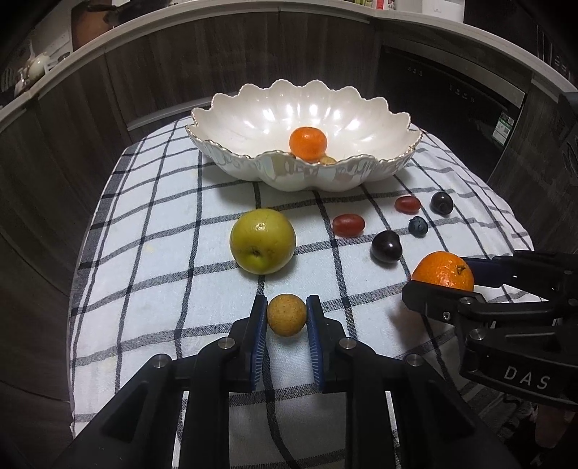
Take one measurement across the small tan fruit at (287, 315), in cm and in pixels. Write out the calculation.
Physical size ~ 2.3 cm
Edge pixels: (287, 293), (287, 337)
Size in the image = 337 - 293 = 44 px
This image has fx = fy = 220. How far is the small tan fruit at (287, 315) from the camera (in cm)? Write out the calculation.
Distance from the camera = focal length * physical size / size in the image = 220 * 2.3 / 44 = 11.5 cm
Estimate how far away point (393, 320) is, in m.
0.144
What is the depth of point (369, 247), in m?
0.186
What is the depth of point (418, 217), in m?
0.192
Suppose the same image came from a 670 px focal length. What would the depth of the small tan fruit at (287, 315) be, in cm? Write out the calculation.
Distance from the camera = focal length * physical size / size in the image = 670 * 2.3 / 44 = 35.0 cm
